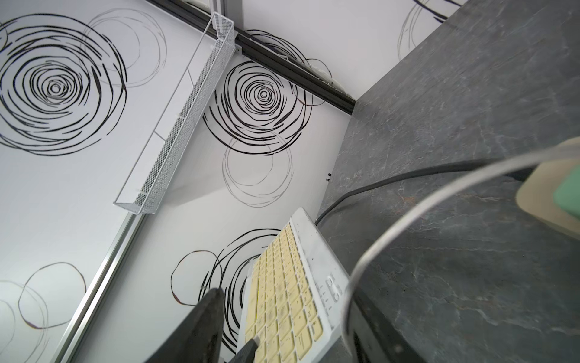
axial distance tip to the yellow keyboard located at [282, 319] = 50mm
hand lateral shift for the yellow keyboard located at [282, 319] = 2mm left
Wrist image vertical direction from the gripper's centerline for the yellow keyboard located at [282, 319] = down
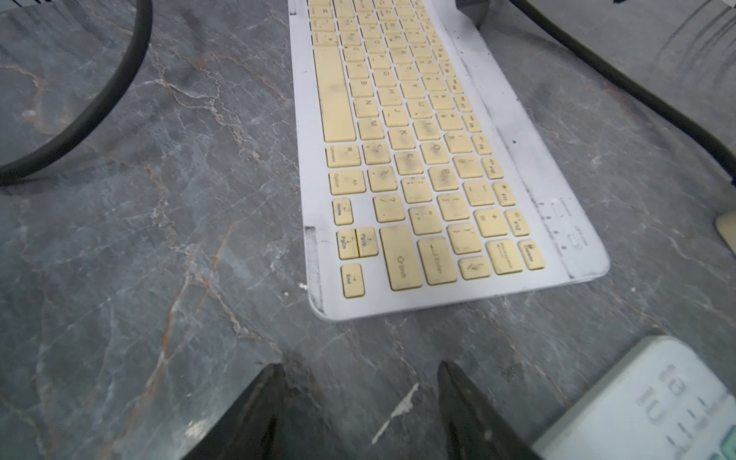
axial distance tip to the yellow keyboard located at [425, 227] = 56mm
hand lateral shift for the yellow keyboard located at [425, 227] = 32mm right
Wrist image vertical direction from the gripper's centerline for the yellow keyboard located at [425, 227] = up
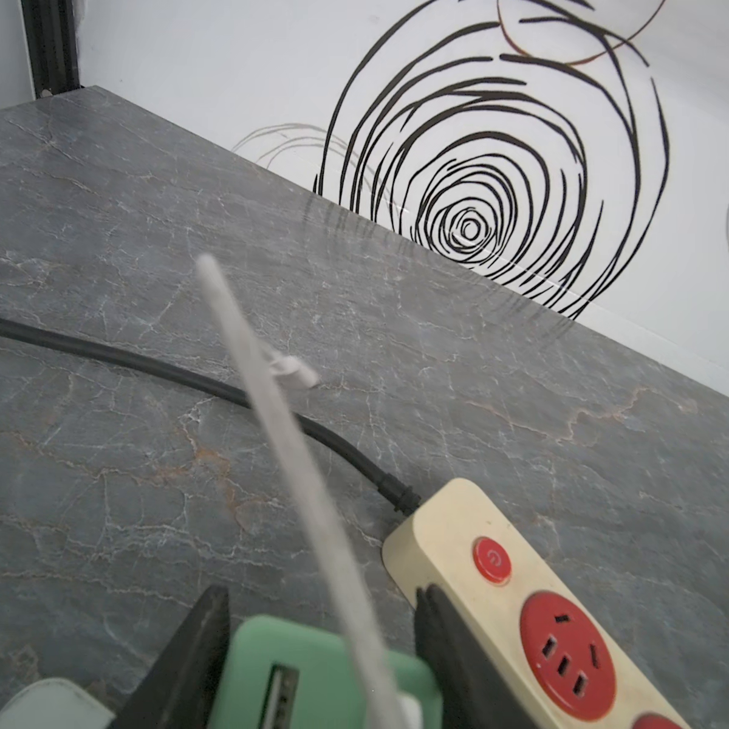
axial distance tip to the cream power strip located at [572, 677] = 18mm
hand lateral shift for the green charger block located at [268, 697] = 9mm left
Wrist image vertical direction from the gripper's centerline for the cream power strip located at [572, 677] = down
